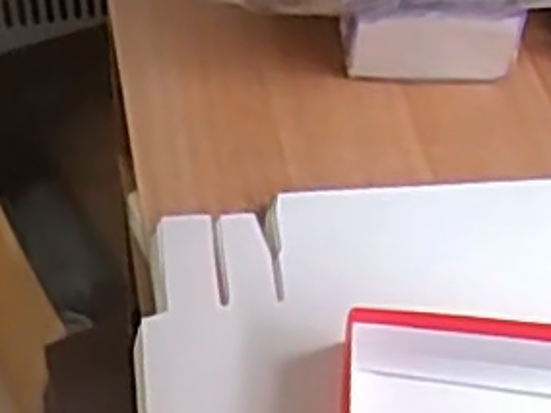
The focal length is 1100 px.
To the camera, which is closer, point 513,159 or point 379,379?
point 379,379

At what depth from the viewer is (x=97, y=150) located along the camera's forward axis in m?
1.28

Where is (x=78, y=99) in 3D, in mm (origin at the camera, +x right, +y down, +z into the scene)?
(-231, -125, 1286)

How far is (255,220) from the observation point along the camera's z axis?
0.58 m

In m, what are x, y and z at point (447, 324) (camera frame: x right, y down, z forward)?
(0.081, 0.056, 0.524)

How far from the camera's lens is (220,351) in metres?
0.55

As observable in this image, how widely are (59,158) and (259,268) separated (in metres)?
0.81

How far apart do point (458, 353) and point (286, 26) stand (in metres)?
0.22

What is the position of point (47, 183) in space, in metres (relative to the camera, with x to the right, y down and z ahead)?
(-0.280, -0.028, 1.343)

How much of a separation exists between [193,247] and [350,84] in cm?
15.5

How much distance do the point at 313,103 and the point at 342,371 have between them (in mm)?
182

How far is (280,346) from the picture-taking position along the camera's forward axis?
54.3cm

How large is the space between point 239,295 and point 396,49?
186mm

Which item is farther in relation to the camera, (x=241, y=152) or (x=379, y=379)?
(x=241, y=152)

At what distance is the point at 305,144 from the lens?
637mm

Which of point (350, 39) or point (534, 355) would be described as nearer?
point (534, 355)

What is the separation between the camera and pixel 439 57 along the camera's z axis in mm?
651

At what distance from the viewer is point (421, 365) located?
20.83 inches

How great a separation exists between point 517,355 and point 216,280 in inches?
6.01

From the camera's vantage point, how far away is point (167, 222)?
574 mm

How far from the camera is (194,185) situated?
2.061 ft
